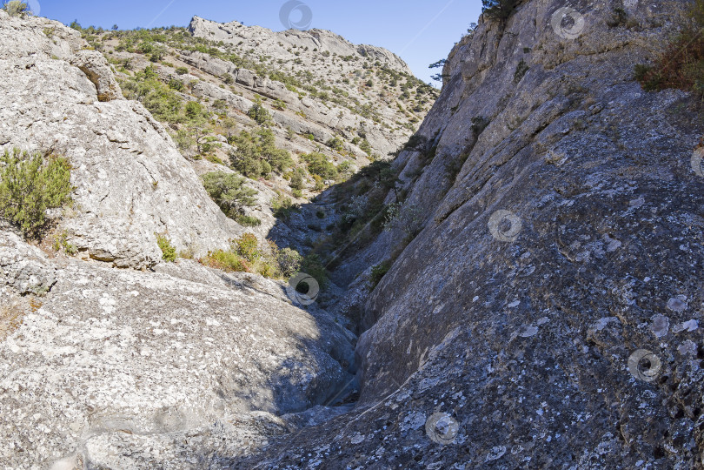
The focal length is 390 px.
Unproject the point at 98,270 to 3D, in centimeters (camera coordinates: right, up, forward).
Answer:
(-573, -80, 890)

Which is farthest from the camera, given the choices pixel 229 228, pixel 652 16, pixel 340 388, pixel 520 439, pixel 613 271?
pixel 229 228

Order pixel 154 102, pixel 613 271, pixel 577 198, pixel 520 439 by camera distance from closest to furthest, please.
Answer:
pixel 520 439, pixel 613 271, pixel 577 198, pixel 154 102

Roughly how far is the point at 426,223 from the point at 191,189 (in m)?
9.87

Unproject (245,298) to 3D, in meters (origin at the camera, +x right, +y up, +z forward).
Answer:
(-2.89, -1.73, 10.66)

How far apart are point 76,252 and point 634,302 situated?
11.2 meters

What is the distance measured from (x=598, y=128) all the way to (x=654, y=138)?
4.69 ft

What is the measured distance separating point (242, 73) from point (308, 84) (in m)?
20.4

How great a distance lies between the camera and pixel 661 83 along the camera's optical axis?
9375mm

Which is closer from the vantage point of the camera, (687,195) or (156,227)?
(687,195)

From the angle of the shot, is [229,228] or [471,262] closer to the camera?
[471,262]

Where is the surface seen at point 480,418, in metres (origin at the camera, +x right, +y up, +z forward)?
(1.49, -2.12, 4.56)

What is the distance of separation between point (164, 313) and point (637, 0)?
53.3ft

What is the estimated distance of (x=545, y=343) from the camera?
16.6 ft

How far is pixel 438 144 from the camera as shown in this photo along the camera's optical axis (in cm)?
2366

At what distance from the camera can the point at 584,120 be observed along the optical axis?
979 cm

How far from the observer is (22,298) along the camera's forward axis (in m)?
7.34

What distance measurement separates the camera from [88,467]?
5.27 metres

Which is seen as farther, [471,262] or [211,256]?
[211,256]

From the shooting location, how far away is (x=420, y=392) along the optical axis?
5168mm

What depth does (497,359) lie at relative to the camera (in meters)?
5.13

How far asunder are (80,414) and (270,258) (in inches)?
454

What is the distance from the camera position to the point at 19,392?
6.07 m
